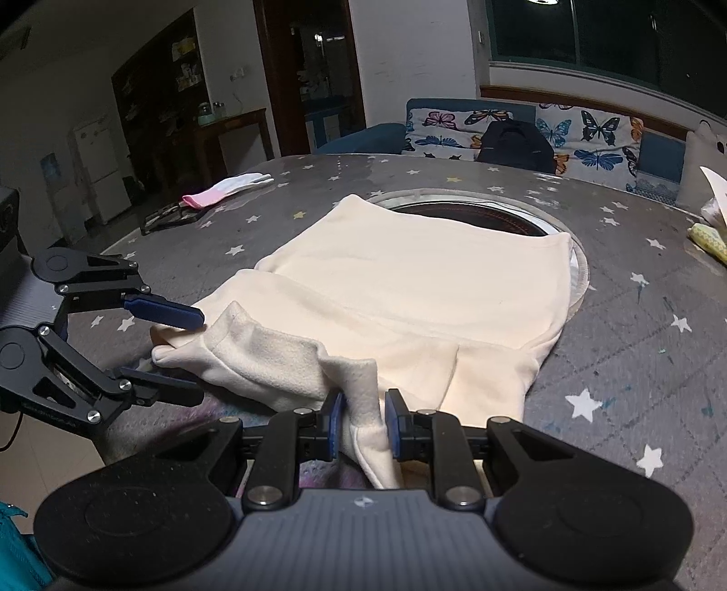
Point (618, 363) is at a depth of eighteen centimetres.
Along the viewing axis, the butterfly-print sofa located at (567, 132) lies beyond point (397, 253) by ninety-nine centimetres.
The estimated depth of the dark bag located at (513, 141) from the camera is one hundred thirty-two centimetres.
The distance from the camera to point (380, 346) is twenty-one centimetres.
